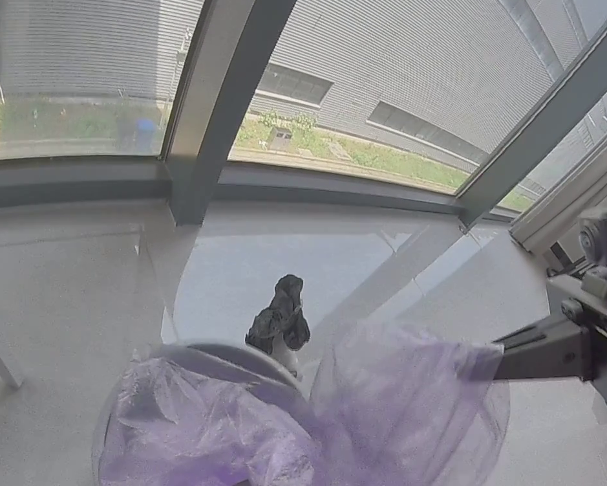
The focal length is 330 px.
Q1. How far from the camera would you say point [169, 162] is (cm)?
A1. 71.0 cm

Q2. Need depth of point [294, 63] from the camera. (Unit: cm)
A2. 72.2 cm

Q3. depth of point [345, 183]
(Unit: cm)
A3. 112.0 cm

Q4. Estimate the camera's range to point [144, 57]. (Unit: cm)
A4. 55.6 cm

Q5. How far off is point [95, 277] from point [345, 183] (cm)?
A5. 81.4 cm

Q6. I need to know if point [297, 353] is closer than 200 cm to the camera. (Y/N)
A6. Y

